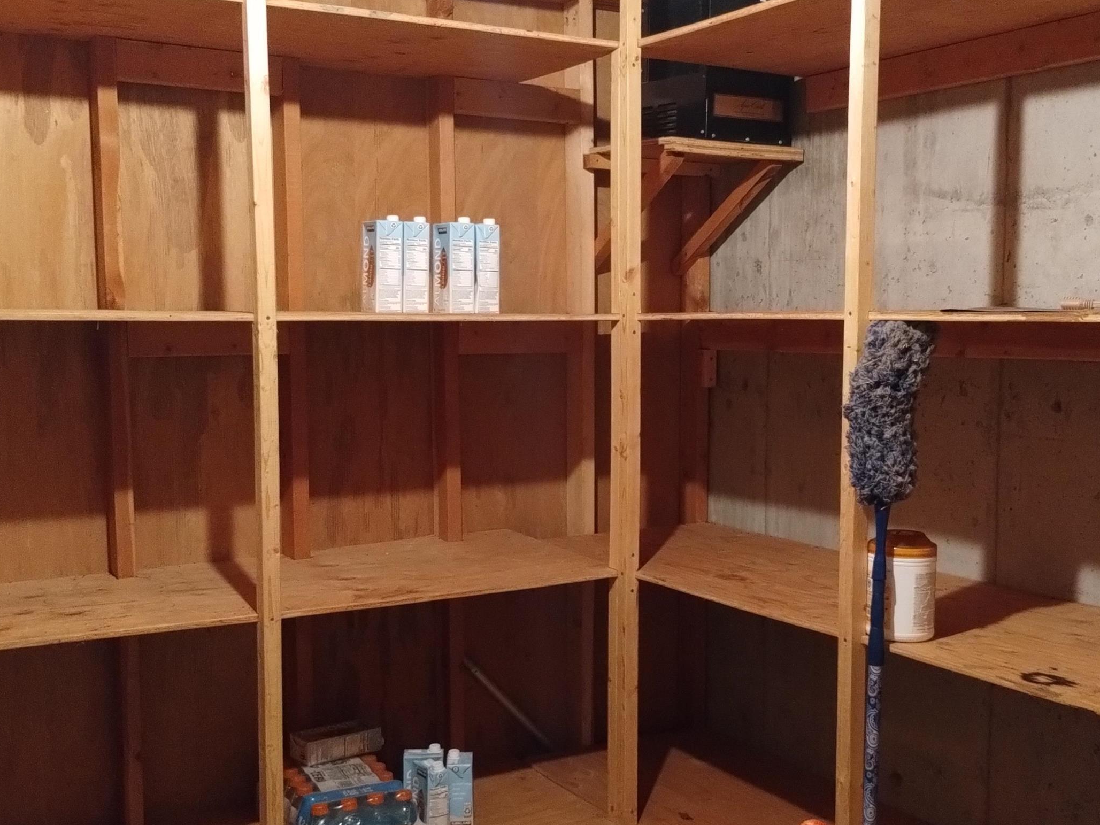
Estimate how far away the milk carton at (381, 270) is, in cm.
285.4
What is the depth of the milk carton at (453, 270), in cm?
294.2
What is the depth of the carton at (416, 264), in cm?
288.5
